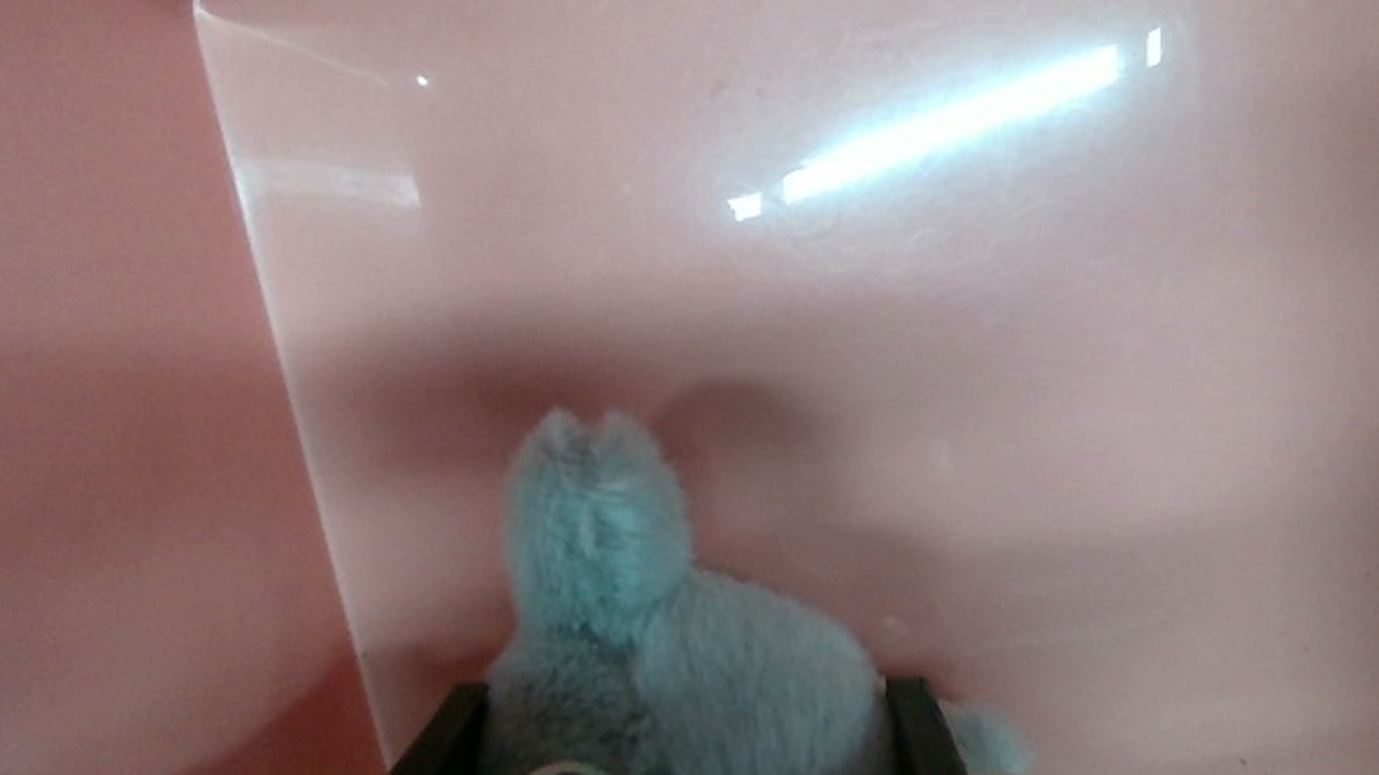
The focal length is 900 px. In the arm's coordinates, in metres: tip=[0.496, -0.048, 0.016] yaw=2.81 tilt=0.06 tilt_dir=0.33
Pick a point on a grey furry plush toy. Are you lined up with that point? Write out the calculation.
Grey furry plush toy: at (673, 664)
Going straight down, the gripper lands at: (690, 715)
Offset right in the image ≈ 0.001 m
Offset up in the image ≈ 0.022 m
Image right, in the arm's axes = (cos(yaw), sin(yaw)) = (cos(2.81), sin(2.81)) = (-0.946, 0.326)
Image up, in the arm's axes = (-sin(yaw), cos(yaw)) = (-0.326, -0.946)
Move = offset right · image right + offset up · image up = 0.001 · (-0.946, 0.326) + 0.022 · (-0.326, -0.946) = (-0.008, -0.020) m
New position = tip + move = (0.496, -0.048) + (-0.008, -0.020) = (0.488, -0.068) m
Distance to move = √((-0.008)² + (-0.020)²) = 0.022 m
Lined up (within 0.02 m)? 0.022 ≥ 0.02, so no
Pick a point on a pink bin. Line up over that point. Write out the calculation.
Pink bin: at (977, 292)
Going straight down, the gripper lands at: (690, 715)
Offset right in the image ≈ 0.055 m
Offset up in the image ≈ 0.075 m
Image right, in the arm's axes = (cos(yaw), sin(yaw)) = (cos(2.81), sin(2.81)) = (-0.946, 0.326)
Image up, in the arm's axes = (-sin(yaw), cos(yaw)) = (-0.326, -0.946)
Move = offset right · image right + offset up · image up = 0.055 · (-0.946, 0.326) + 0.075 · (-0.326, -0.946) = (-0.076, -0.053) m
New position = tip + move = (0.496, -0.048) + (-0.076, -0.053) = (0.420, -0.101) m
Distance to move = √((-0.076)² + (-0.053)²) = 0.093 m
Lined up already (within 0.02 m)? 0.093 ≥ 0.02, so no
